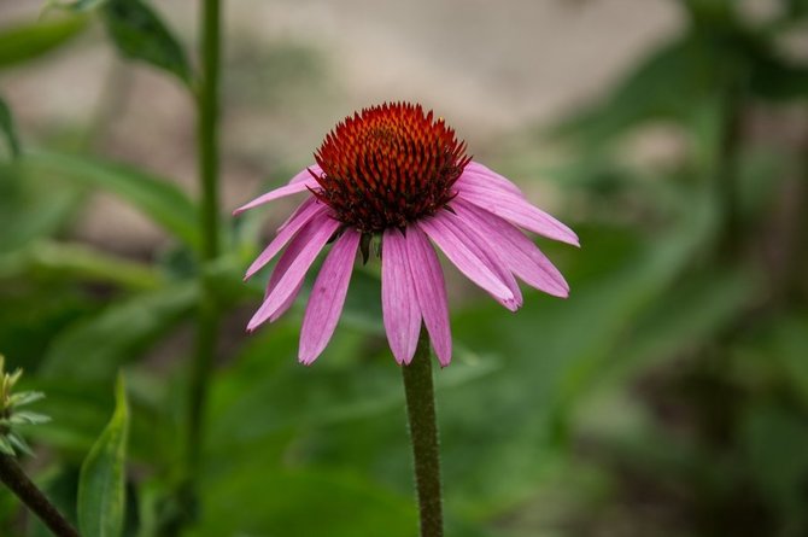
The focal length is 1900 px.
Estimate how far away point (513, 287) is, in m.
0.390
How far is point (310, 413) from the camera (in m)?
0.593
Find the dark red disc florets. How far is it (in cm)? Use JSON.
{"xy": [388, 167], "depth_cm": 42.0}
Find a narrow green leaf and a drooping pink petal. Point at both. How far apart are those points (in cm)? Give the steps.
Narrow green leaf: at (127, 188), depth ≈ 58.6 cm
Drooping pink petal: at (429, 292), depth ≈ 38.1 cm
Gap in the image plane ≈ 9.5 cm
Depth gap = 58.6 − 38.1 = 20.5 cm
Distance = √(gap in the image plane² + depth gap²) = √(9.5² + 20.5²) = 22.6 cm
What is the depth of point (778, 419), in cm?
84.3
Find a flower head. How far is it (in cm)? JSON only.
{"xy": [408, 217], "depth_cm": 40.9}
